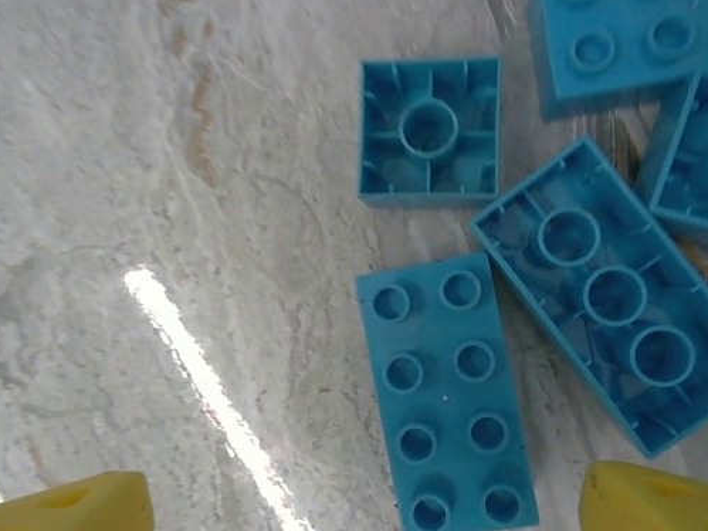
Which object lies further away from the lens, the point at x=697, y=128 or the point at x=284, y=301?
Answer: the point at x=284, y=301
Which object lies further away from the lens, the point at x=572, y=401 or the point at x=109, y=361?
Answer: the point at x=109, y=361
Please report the distance between the lens and the point at x=334, y=95. No need to be exact. Write numbers in words.
Answer: one hundred fifty-three millimetres
What depth does the camera see the point at x=100, y=127 at? No need to be exact. Write numbers in words.
Answer: one hundred sixty-five millimetres
For this image, determine the depth of the point at x=315, y=274. No need to be exact. Write numbers in words.
Answer: one hundred fifty-two millimetres
